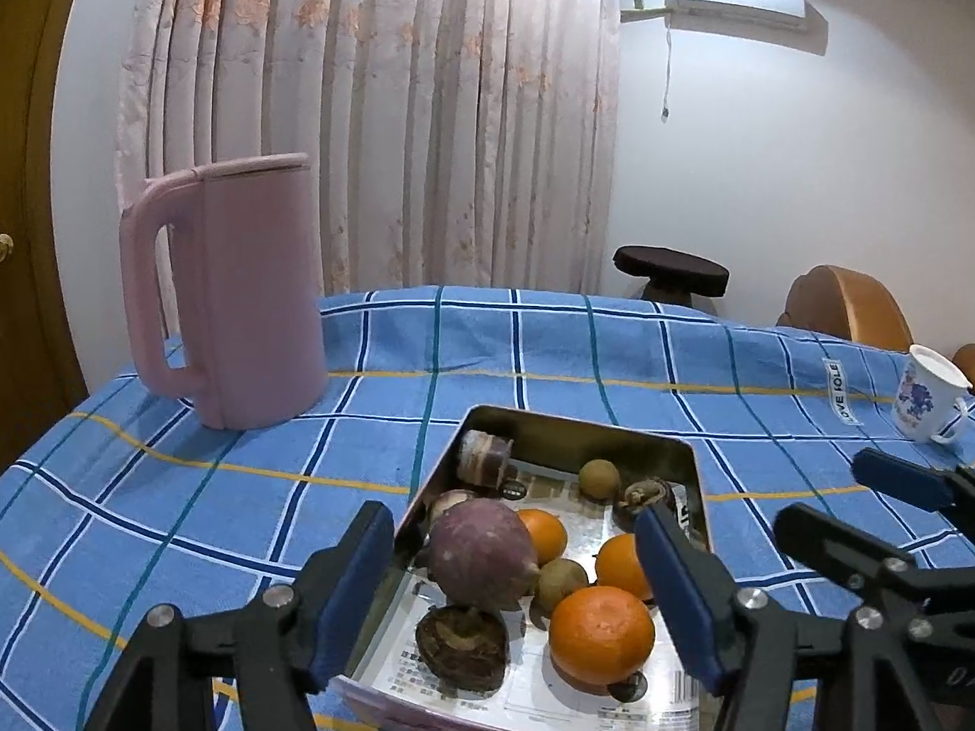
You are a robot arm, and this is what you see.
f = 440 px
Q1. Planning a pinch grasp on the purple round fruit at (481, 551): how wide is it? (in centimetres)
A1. around 4.4 cm

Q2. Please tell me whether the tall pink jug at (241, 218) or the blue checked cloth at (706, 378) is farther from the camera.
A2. the blue checked cloth

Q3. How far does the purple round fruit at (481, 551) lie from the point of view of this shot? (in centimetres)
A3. around 16.4 cm

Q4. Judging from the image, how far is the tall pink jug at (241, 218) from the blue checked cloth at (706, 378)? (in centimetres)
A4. around 44.2 cm

